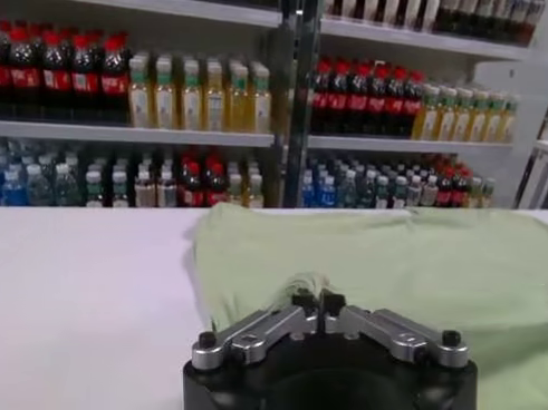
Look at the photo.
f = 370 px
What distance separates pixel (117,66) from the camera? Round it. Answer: Approximately 42 in.
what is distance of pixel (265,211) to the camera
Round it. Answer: Approximately 20 in.
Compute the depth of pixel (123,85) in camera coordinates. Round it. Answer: Approximately 43 in.
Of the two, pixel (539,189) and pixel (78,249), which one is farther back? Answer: Pixel (539,189).
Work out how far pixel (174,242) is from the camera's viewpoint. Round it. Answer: Approximately 16 in.
